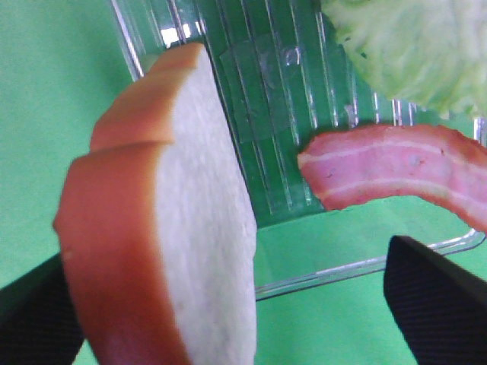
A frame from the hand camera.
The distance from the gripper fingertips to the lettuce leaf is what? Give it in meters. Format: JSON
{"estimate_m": 0.120}

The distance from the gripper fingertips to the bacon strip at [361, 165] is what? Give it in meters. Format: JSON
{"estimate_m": 0.114}

